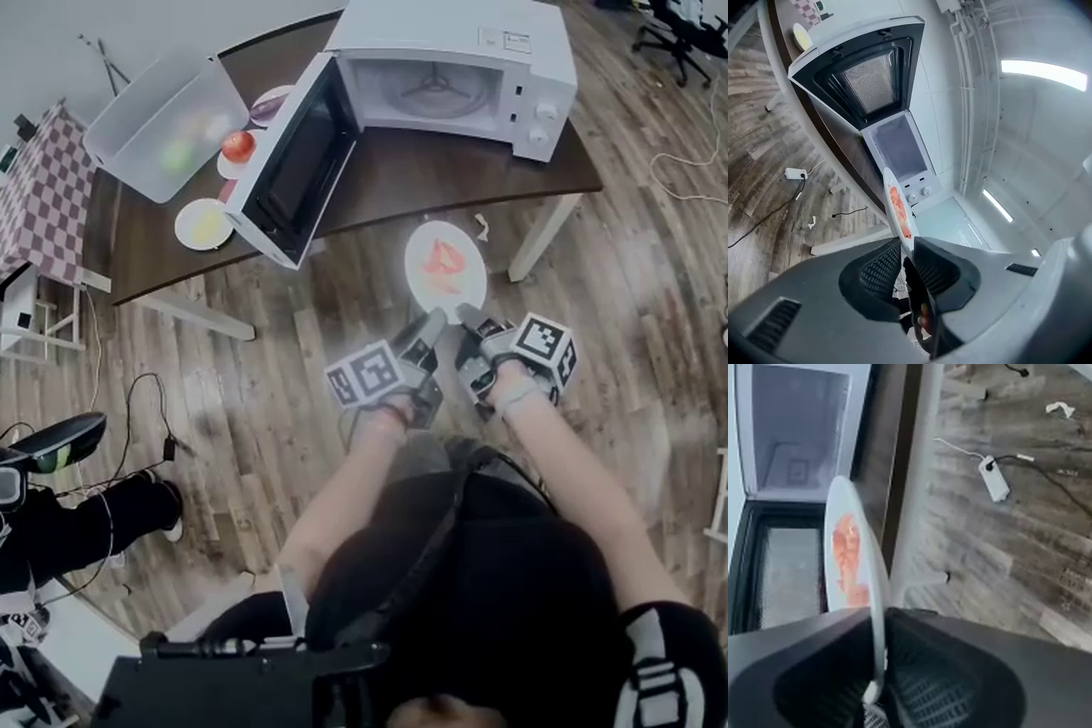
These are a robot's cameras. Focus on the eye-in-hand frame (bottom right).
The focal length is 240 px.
> How far is the spot at [961, 636] from where the picture was taken?
(a) 0.040 m
(b) 0.088 m
(c) 0.129 m
(d) 0.059 m
(b) 0.088 m
> How far is the spot at [744, 364] from where the picture was taken?
(a) 0.249 m
(b) 0.373 m
(c) 0.557 m
(a) 0.249 m
> How far is the spot at [836, 442] from where the picture was taken?
(a) 0.251 m
(b) 0.443 m
(c) 0.781 m
(d) 1.376 m
(b) 0.443 m
> How far is the spot at [1086, 442] from where the picture was taken?
(a) 0.329 m
(b) 0.673 m
(c) 0.471 m
(b) 0.673 m
> How far is the spot at [975, 443] from where the picture was taken?
(a) 1.186 m
(b) 2.195 m
(a) 1.186 m
